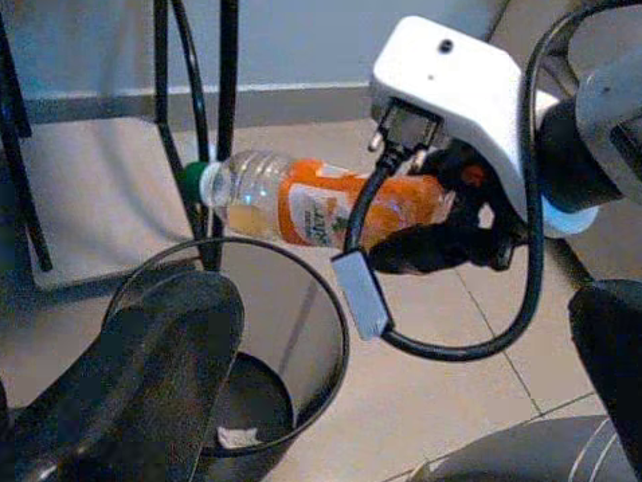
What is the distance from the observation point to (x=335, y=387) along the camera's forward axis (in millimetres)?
565

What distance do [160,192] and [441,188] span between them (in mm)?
701

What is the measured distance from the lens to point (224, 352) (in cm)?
9.4

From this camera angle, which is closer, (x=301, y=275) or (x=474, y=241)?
(x=474, y=241)

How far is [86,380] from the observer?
0.065 meters

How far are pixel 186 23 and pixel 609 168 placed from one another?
62.4 centimetres

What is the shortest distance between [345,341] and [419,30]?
432mm

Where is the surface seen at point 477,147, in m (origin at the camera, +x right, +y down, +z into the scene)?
(0.059, -0.035, 0.200)

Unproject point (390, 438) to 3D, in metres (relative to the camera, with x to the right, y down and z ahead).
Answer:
(0.103, 0.292, 0.797)

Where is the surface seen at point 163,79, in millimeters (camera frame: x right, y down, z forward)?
(-237, -244, 847)

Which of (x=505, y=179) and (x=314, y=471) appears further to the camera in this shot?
(x=314, y=471)

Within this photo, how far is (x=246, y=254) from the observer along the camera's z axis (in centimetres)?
65.6

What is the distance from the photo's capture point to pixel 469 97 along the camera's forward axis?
0.643 feet

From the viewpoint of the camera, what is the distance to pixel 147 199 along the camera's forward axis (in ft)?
2.841

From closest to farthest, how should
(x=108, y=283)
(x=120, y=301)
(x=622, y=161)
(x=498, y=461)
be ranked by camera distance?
(x=622, y=161) → (x=498, y=461) → (x=120, y=301) → (x=108, y=283)

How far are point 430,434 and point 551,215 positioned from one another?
67.3 cm

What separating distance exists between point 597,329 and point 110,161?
0.893 metres

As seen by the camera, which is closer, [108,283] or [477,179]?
[477,179]

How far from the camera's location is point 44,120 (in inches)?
36.52

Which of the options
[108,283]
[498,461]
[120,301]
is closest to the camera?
[498,461]

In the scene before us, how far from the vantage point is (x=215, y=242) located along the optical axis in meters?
0.648

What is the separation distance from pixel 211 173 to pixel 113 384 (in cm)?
28.7

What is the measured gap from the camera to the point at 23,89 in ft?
2.908
